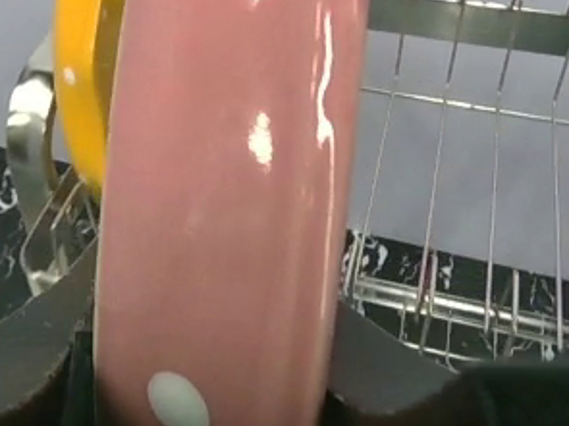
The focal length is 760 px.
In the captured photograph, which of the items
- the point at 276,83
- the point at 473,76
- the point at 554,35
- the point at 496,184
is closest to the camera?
the point at 276,83

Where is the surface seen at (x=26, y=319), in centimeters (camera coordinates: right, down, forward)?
(-3.3, 1.3, 9.4)

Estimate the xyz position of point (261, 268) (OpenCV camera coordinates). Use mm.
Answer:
(-2, 5, 76)

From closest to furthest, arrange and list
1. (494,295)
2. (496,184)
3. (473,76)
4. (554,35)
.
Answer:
(554,35)
(473,76)
(496,184)
(494,295)

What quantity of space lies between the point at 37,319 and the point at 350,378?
4.1cm

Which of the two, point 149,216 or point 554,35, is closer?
point 149,216

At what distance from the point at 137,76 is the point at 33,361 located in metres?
0.03

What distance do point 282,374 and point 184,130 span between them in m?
0.03

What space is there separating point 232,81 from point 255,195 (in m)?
0.01

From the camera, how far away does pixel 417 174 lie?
28.42 inches

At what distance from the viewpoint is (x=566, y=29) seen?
0.44m

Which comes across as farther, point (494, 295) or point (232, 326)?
point (494, 295)

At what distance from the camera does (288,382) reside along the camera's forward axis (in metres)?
0.08

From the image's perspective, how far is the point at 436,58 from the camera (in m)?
0.62

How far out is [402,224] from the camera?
78.0 cm

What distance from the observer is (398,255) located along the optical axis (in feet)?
2.58

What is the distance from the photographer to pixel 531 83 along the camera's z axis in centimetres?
61.7

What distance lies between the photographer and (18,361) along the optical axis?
0.08m

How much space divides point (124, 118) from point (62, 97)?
20.9 centimetres

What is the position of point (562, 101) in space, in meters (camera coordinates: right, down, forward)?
(0.218, -0.090, 0.621)

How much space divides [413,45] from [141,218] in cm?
56.9

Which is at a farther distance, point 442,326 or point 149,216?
point 442,326

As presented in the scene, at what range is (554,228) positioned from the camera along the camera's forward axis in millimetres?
727
